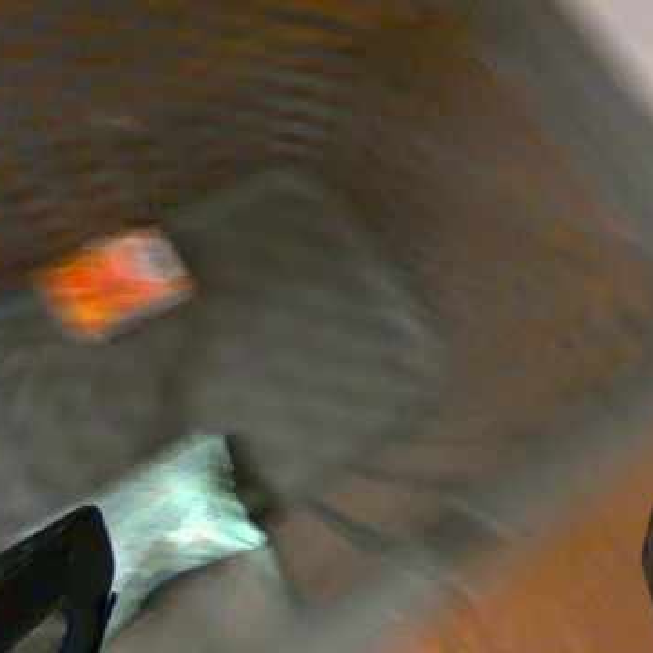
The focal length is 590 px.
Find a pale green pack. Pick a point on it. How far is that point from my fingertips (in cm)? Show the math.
Where the fingertips would meet: at (377, 536), depth ≈ 9.5 cm
Pale green pack: at (173, 517), depth ≈ 35.5 cm
Ahead = object depth - fingertip depth = 35.5 - 9.5 = 26.0 cm
Right of the fingertips ≈ -12.6 cm
Down from the fingertips ≈ 8.1 cm
Straight-line distance = sqrt(ahead^2 + right^2 + down^2) = sqrt(26.0^2 + (-12.6)^2 + 8.1^2) = 30.0 cm
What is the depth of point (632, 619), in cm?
45.4
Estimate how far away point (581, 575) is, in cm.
45.6
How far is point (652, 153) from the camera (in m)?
0.235
